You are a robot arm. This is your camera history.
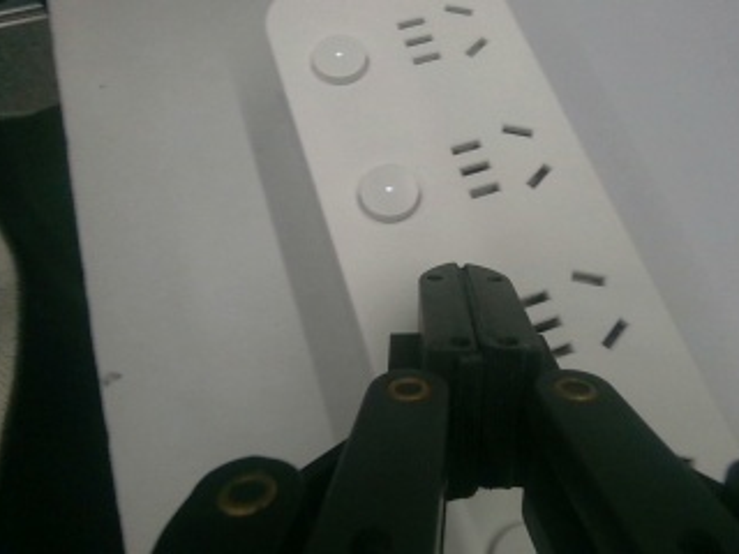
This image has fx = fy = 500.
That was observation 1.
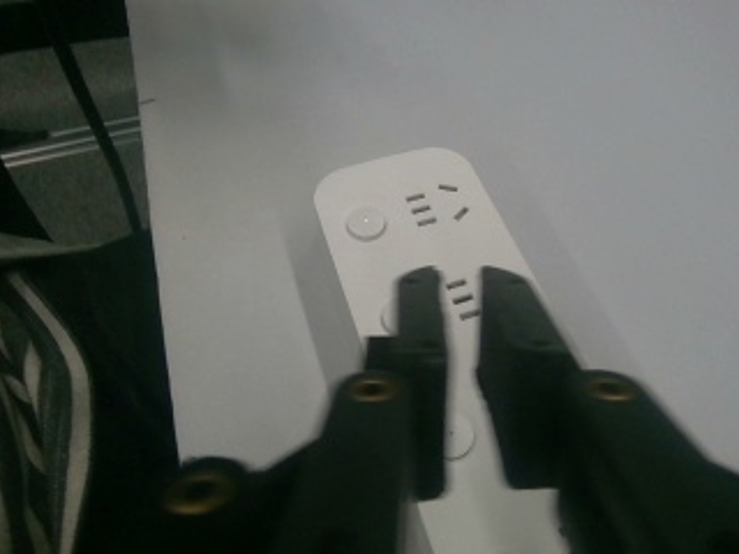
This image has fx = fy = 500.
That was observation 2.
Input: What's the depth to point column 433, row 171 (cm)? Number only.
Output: 20.9
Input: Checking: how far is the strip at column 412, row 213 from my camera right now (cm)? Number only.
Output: 19.8
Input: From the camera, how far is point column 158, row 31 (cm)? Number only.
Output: 31.7
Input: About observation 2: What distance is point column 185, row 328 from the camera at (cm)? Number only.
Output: 21.2
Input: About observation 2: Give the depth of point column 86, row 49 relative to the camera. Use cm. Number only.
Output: 134.6
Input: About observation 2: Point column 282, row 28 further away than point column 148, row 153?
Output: Yep
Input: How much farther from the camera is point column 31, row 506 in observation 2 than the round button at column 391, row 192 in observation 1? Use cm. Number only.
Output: 10.6
